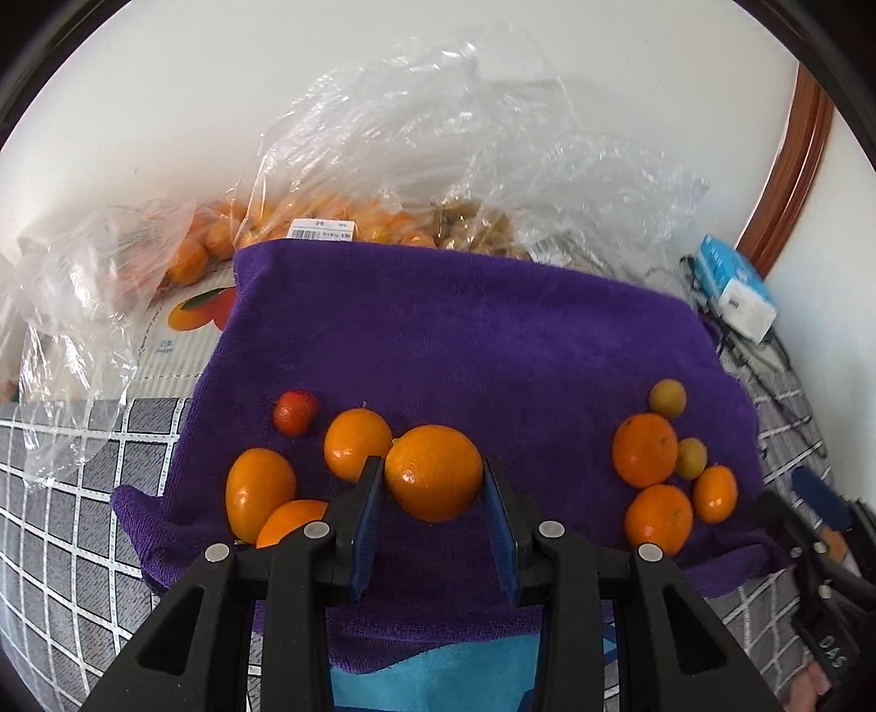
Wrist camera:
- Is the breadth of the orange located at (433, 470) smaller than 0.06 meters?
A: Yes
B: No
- A
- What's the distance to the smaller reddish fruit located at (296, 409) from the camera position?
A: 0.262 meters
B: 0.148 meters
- B
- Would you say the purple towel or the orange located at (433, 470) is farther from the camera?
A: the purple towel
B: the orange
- A
